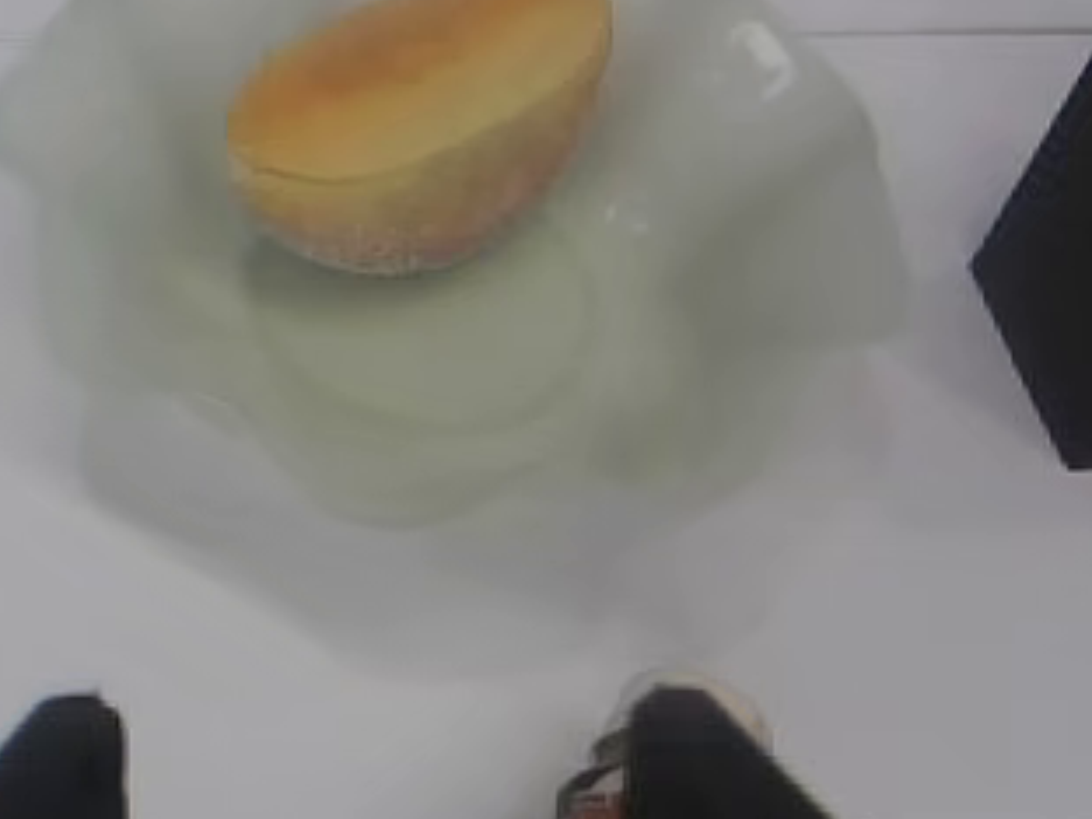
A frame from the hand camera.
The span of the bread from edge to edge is 0.07 m.
